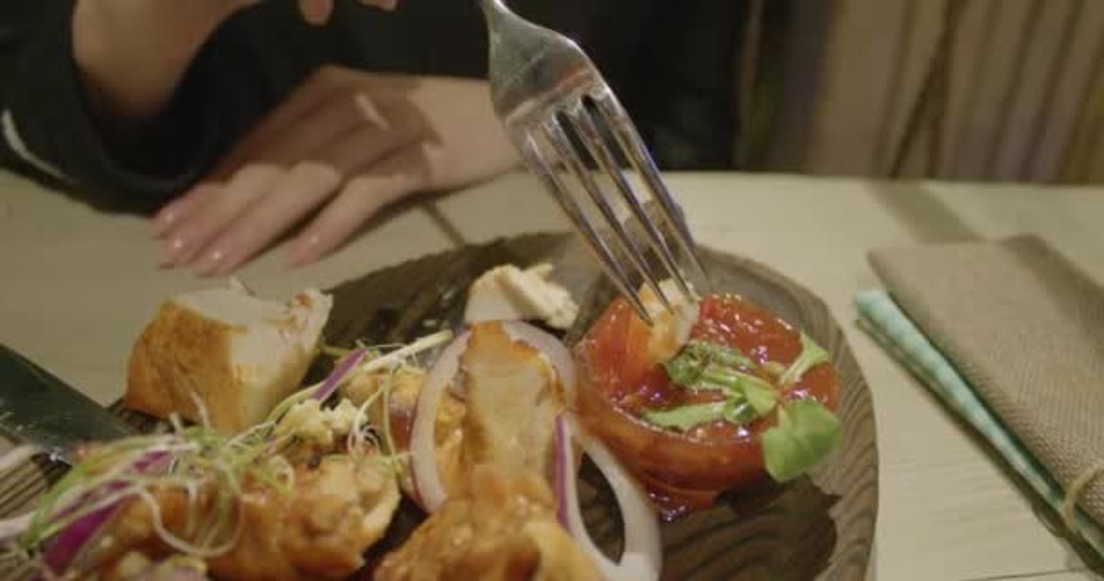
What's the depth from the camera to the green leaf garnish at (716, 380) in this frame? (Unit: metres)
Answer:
It's 0.394 metres away.
